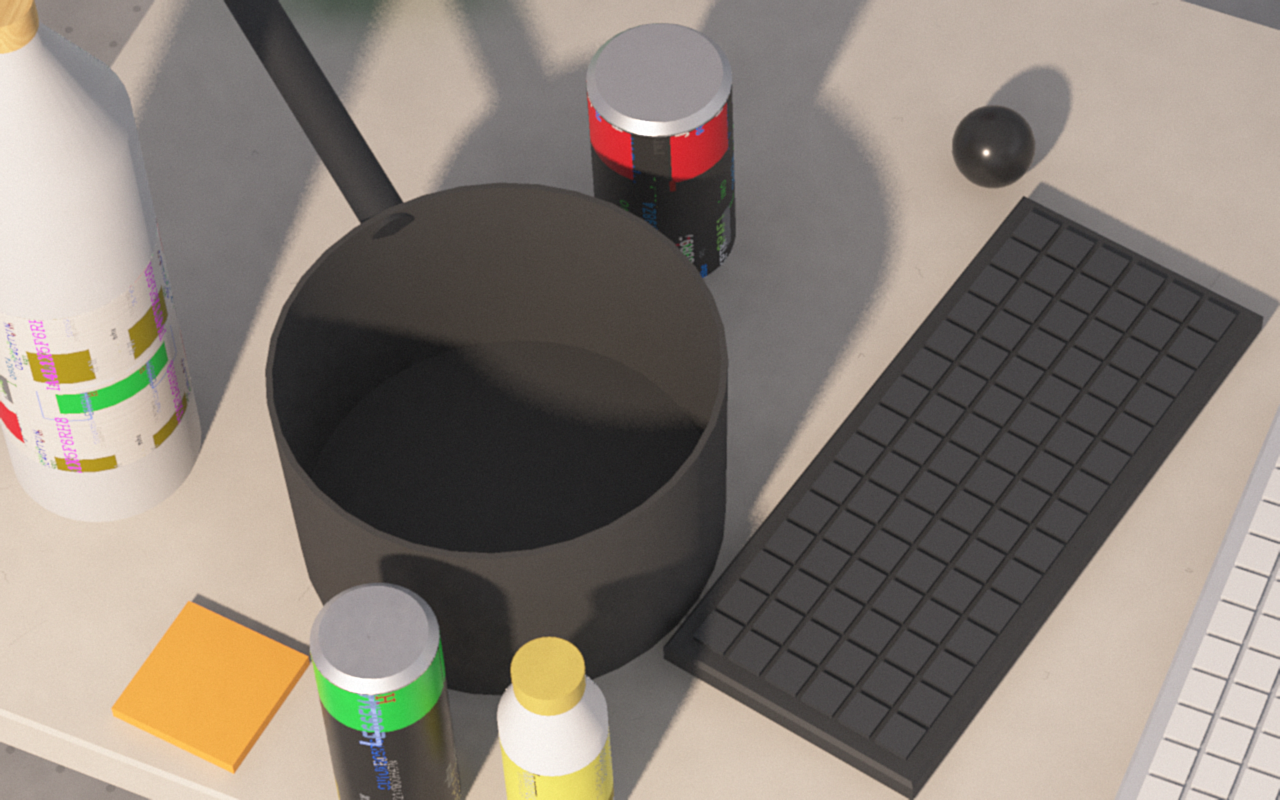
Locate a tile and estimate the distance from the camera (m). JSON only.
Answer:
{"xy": [210, 687], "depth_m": 1.793}

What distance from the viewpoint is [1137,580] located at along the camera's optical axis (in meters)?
1.817

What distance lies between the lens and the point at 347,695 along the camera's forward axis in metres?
1.650

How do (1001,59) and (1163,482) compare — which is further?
(1001,59)

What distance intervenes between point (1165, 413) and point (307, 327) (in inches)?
15.38

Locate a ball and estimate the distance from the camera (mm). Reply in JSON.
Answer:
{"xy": [993, 146], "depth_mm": 1917}

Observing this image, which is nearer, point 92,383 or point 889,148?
point 92,383

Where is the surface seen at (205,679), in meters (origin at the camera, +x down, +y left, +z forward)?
(0.123, 0.192, 1.796)

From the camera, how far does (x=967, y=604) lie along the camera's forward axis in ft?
5.881

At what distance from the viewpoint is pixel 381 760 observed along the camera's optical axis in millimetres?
1688

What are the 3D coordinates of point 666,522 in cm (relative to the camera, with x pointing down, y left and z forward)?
(5.2, -1.1, 173.4)

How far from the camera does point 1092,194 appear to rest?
6.375ft

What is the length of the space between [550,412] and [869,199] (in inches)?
7.67

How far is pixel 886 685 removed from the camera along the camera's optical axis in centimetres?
177.0

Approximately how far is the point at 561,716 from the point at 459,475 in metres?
0.218

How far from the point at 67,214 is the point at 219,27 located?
0.365m

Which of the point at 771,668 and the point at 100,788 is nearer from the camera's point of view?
the point at 771,668

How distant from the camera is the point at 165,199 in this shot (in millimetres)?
1961

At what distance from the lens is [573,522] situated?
184.0 centimetres
